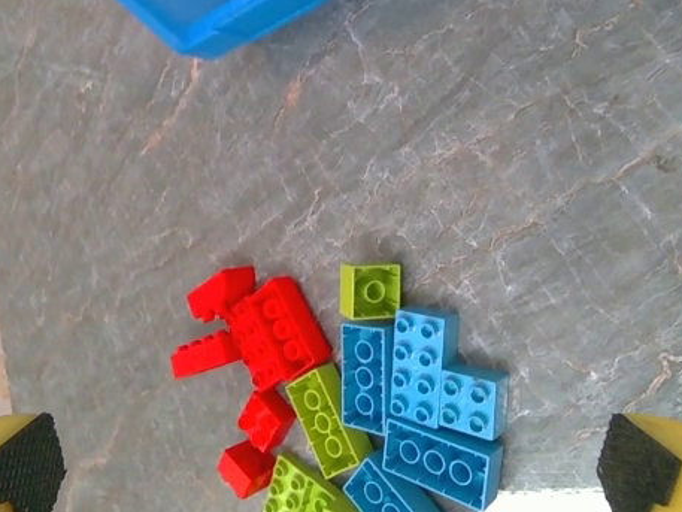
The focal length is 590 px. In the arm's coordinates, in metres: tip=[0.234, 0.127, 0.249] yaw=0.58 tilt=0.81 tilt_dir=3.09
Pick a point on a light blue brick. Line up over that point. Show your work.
Light blue brick: pixel (475, 403)
Going straight down, the gripper lands at: (652, 290)
Error right in the image ≈ -0.078 m
Error up in the image ≈ -0.065 m
Image right, in the arm's axes = (cos(yaw), sin(yaw)) = (cos(0.58), sin(0.58)) = (0.836, 0.548)
Image up, in the arm's axes = (-sin(yaw), cos(yaw)) = (-0.548, 0.836)
Move = error right * image right + error up * image up = -0.078 * (0.836, 0.548) + (-0.065) * (-0.548, 0.836) = (-0.030, -0.097) m
New position = tip + move = (0.234, 0.127) + (-0.030, -0.097) = (0.204, 0.030) m
Distance to move = sqrt((-0.030)^2 + (-0.097)^2) = 0.102 m
Lined up already (within 0.02 m)? 0.102 >= 0.02, so no
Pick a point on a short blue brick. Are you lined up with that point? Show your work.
Short blue brick: pixel (366, 348)
Going straight down, the gripper lands at: (652, 290)
Error right in the image ≈ -0.153 m
Error up in the image ≈ -0.047 m
Image right, in the arm's axes = (cos(yaw), sin(yaw)) = (cos(0.58), sin(0.58)) = (0.836, 0.548)
Image up, in the arm's axes = (-sin(yaw), cos(yaw)) = (-0.548, 0.836)
Move = error right * image right + error up * image up = -0.153 * (0.836, 0.548) + (-0.047) * (-0.548, 0.836) = (-0.102, -0.123) m
New position = tip + move = (0.234, 0.127) + (-0.102, -0.123) = (0.132, 0.004) m
Distance to move = sqrt((-0.102)^2 + (-0.123)^2) = 0.160 m
Lined up (within 0.02 m)? 0.160 >= 0.02, so no
